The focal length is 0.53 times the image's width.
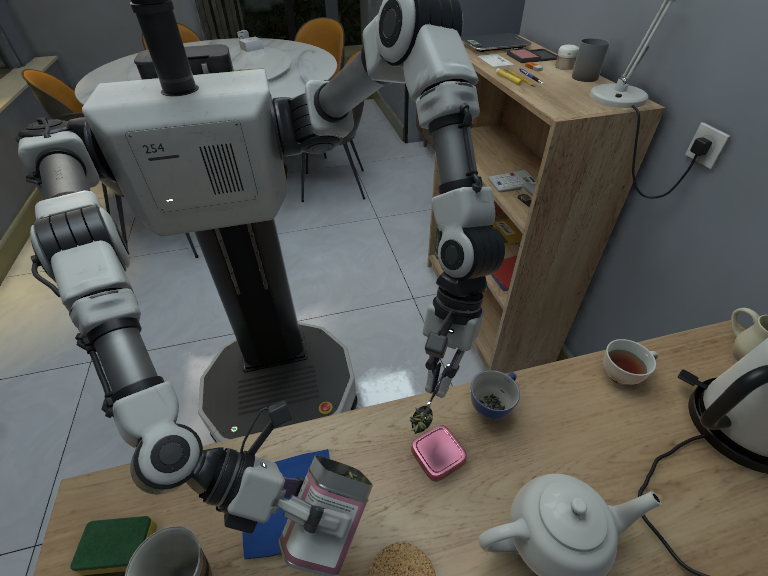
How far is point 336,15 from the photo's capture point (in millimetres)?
3988

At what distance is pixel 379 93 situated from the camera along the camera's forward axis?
404.0cm

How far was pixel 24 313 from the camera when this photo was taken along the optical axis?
7.087 feet

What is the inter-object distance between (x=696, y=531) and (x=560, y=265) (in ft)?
2.972

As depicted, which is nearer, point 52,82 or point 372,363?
point 372,363

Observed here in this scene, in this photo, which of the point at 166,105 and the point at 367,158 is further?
the point at 367,158

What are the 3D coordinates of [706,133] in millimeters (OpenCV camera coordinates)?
(780, -374, 1023)

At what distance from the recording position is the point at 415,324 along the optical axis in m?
2.065

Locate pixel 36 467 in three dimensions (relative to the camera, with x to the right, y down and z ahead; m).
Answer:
(-1.294, 0.669, 1.575)

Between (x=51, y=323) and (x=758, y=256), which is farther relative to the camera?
(x=51, y=323)

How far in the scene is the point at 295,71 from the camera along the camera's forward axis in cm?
258.0

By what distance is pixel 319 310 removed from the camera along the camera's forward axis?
2.144m

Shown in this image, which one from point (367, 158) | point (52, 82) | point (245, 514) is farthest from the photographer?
point (367, 158)

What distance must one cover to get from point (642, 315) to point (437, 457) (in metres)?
0.975

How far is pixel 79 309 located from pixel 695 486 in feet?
3.094

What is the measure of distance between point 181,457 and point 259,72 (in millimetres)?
762

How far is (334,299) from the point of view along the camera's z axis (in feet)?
7.218

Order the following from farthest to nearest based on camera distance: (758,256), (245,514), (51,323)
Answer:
(51,323) > (758,256) > (245,514)

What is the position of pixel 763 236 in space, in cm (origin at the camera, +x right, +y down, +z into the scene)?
(85.1, -11.6, 94.9)

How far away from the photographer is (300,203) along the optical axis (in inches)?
113.52

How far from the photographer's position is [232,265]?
124.5cm

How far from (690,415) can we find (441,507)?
1.657ft

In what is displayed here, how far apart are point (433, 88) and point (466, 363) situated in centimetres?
151.9
